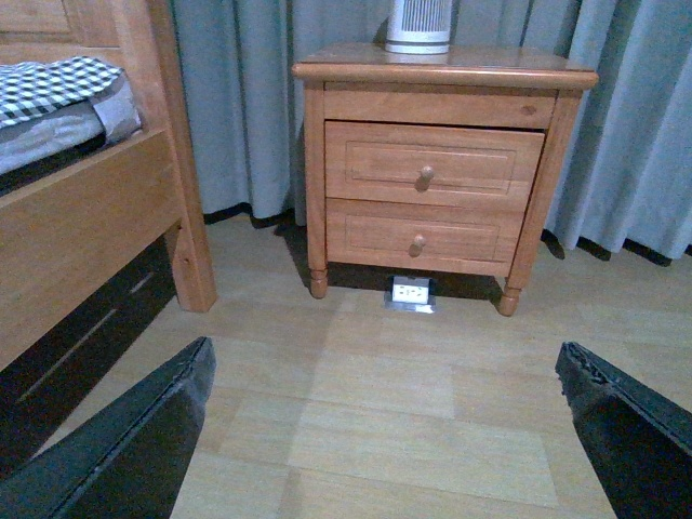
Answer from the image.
Point (441, 229) lies at roughly 84.4 centimetres from the camera.
The distance from the camera to point (322, 121) is 76.6 centimetres.
The range from the camera to point (119, 260) is 61.4 centimetres.
The distance from the camera to point (253, 377) is 78.1 centimetres.
The camera's distance to point (444, 83) comes out to 67.7 centimetres.
From where the picture was taken, point (449, 381) is about 77.8 centimetres away.
